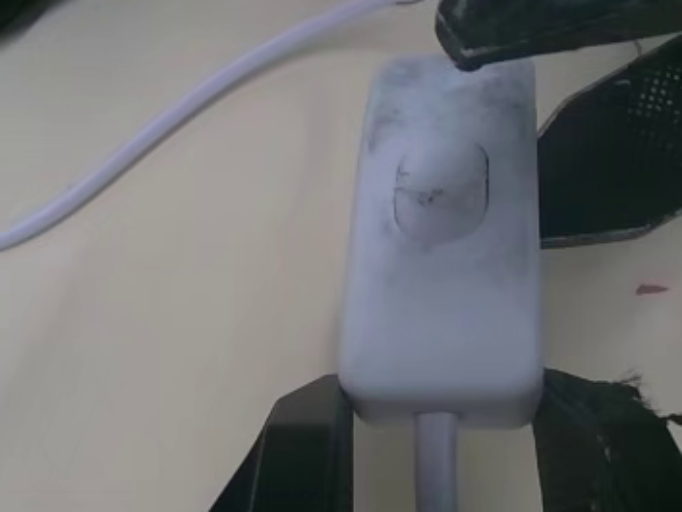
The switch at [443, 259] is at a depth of 4 inches.
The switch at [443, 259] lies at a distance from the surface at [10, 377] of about 5 inches.
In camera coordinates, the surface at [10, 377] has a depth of 7 inches.
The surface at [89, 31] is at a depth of 10 inches.
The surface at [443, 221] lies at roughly 4 inches from the camera.
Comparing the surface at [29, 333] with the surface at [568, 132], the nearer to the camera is the surface at [568, 132].
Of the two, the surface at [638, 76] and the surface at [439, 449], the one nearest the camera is the surface at [439, 449].
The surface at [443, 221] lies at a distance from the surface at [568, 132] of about 2 inches.
